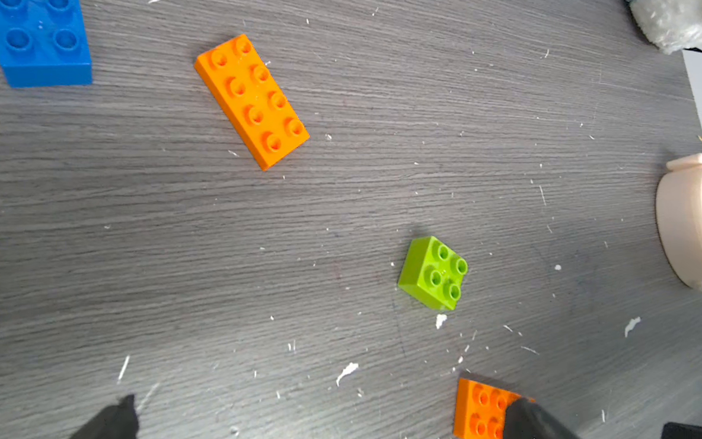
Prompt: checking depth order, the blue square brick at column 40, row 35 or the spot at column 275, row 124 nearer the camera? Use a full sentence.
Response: Depth-wise, of the blue square brick at column 40, row 35 and the spot at column 275, row 124, the nearer is the blue square brick at column 40, row 35.

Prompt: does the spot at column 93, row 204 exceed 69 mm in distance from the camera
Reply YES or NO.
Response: YES.

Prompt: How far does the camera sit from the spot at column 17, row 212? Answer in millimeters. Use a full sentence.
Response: Along the camera's viewing axis, the spot at column 17, row 212 is 149 mm out.

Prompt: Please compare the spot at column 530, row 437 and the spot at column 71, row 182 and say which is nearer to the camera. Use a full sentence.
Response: Of the spot at column 530, row 437 and the spot at column 71, row 182, the lower depth value goes to the spot at column 530, row 437.

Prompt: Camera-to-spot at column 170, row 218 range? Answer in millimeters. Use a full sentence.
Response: The spot at column 170, row 218 is at a depth of 182 mm.

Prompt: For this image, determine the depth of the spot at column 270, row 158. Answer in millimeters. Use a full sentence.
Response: The distance between the camera and the spot at column 270, row 158 comes out to 207 mm.

